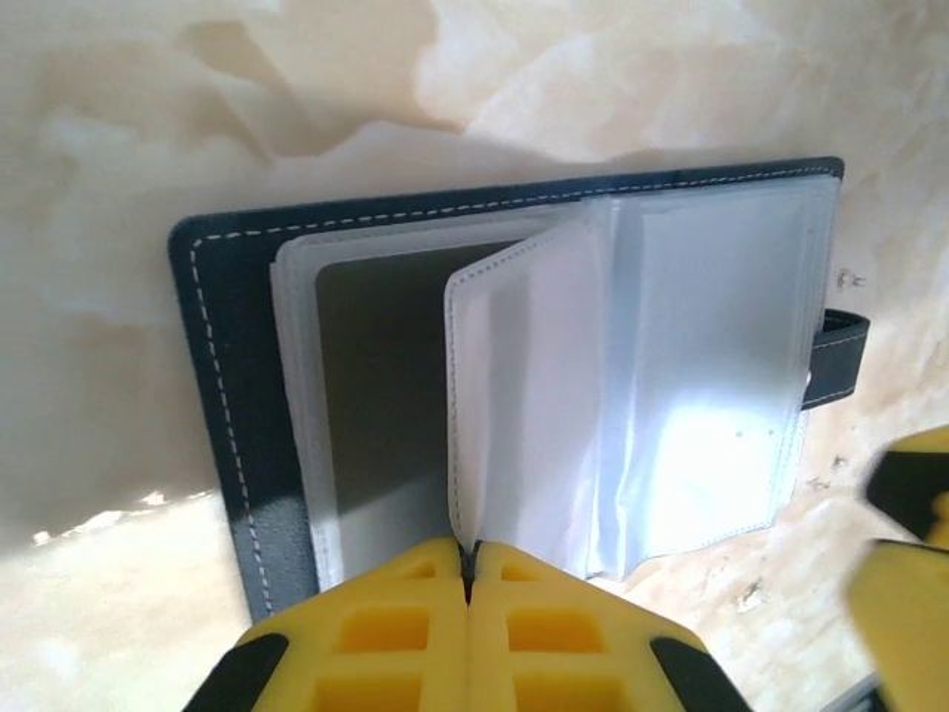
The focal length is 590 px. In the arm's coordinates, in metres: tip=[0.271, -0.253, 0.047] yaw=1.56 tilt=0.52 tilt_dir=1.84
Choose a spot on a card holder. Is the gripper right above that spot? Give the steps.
Card holder: at (383, 393)
Spot straight below the gripper: (412, 506)
Error right in the image: about -0.004 m
Error up in the image: about 0.024 m
Image right, in the arm's axes = (cos(yaw), sin(yaw)) = (cos(1.56), sin(1.56)) = (0.011, 1.000)
Image up, in the arm's axes = (-sin(yaw), cos(yaw)) = (-1.000, 0.011)
Move = error right * image right + error up * image up = -0.004 * (0.011, 1.000) + 0.024 * (-1.000, 0.011) = (-0.024, -0.004) m
Target = tip + move = (0.271, -0.253) + (-0.024, -0.004) = (0.247, -0.257) m
Distance to move = sqrt((-0.024)^2 + (-0.004)^2) = 0.024 m
Lined up (within 0.02 m)? 0.024 >= 0.02, so no
